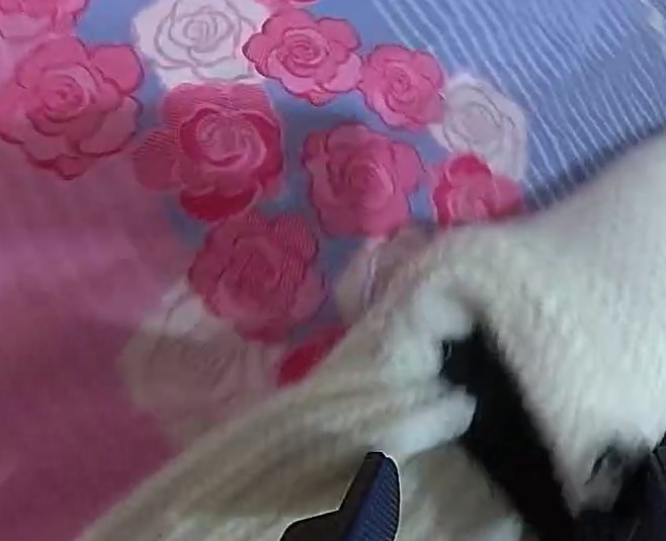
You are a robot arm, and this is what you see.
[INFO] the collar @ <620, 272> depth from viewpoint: 13.3cm
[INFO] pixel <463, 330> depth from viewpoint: 12.7cm
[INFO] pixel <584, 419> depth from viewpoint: 12.0cm
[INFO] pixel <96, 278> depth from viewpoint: 12.3cm
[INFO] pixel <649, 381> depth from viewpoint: 12.4cm
